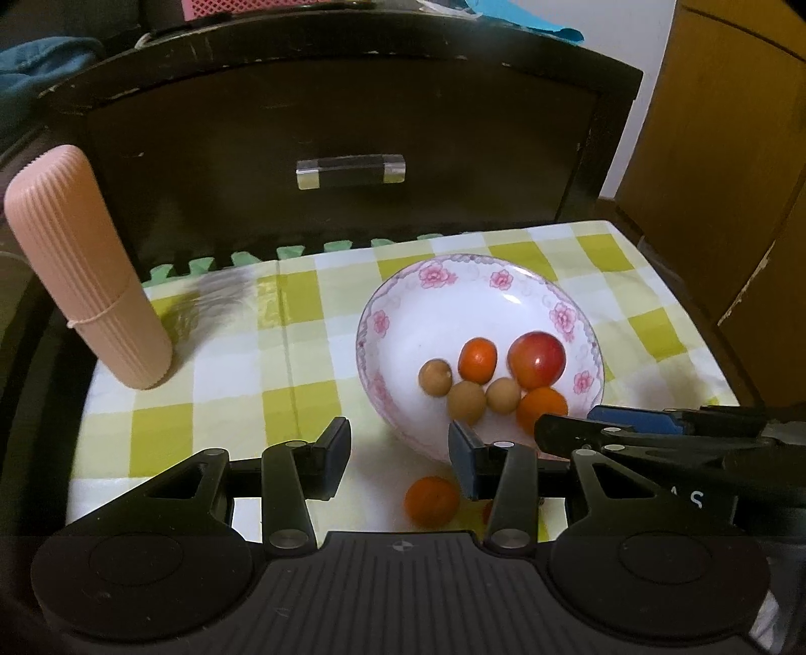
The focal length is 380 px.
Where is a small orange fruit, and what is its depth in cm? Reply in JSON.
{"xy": [479, 355], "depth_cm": 25.0}
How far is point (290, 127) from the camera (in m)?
0.255
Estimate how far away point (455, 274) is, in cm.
31.0
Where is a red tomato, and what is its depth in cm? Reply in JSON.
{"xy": [535, 357], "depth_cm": 24.3}
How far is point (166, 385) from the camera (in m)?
0.252
